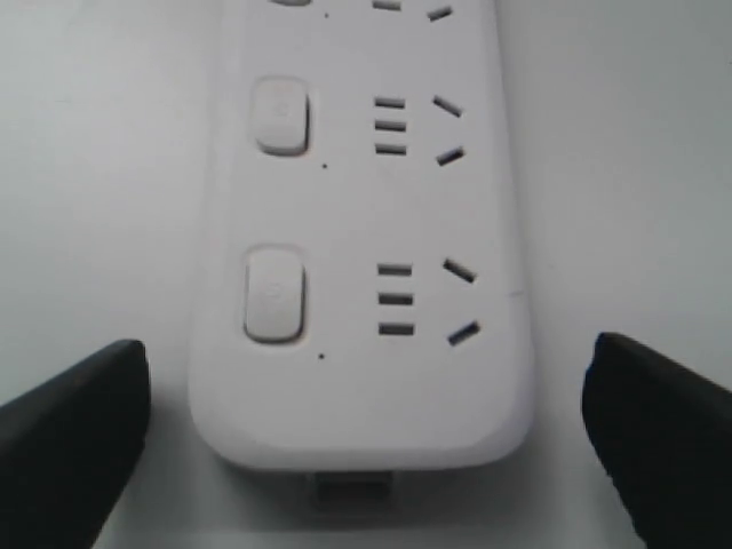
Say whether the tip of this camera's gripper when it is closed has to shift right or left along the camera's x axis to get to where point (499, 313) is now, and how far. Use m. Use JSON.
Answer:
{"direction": "right", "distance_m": 0.027}

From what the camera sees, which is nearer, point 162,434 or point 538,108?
point 162,434

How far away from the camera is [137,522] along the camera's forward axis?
0.399ft

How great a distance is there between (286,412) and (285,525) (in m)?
0.04

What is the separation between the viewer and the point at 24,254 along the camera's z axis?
0.14 metres

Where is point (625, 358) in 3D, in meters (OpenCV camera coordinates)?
(0.048, 0.020, 0.105)

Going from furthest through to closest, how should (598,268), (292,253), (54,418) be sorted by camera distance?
(598,268)
(292,253)
(54,418)

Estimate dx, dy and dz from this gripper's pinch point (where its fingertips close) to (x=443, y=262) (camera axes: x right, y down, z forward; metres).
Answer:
(0.016, -0.029, 0.003)

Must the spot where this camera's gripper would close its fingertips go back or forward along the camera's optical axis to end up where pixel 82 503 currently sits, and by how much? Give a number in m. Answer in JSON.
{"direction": "back", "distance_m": 0.025}

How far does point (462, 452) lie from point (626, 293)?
7.9 cm

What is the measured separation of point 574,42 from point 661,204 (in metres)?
0.06

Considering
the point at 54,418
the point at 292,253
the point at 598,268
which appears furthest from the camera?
the point at 598,268

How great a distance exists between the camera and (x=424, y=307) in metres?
0.12

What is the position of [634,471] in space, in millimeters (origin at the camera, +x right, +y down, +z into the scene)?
(49, 41, 104)

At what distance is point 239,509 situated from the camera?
0.13 metres

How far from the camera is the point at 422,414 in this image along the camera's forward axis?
0.359ft

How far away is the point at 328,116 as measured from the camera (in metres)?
0.13

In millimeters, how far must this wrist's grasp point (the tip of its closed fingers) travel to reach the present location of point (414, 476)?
28

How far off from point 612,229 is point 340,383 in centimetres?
10.1

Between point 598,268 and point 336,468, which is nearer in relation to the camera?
point 336,468

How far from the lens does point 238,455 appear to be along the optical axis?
10.3cm

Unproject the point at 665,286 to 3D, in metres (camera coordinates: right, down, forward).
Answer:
(0.086, 0.011, 0.162)

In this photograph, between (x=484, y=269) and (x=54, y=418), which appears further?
(x=484, y=269)

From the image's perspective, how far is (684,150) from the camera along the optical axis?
0.588ft

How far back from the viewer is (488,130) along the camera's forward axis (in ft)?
0.45

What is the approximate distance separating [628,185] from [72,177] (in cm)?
15.6

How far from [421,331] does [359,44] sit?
7.1 centimetres
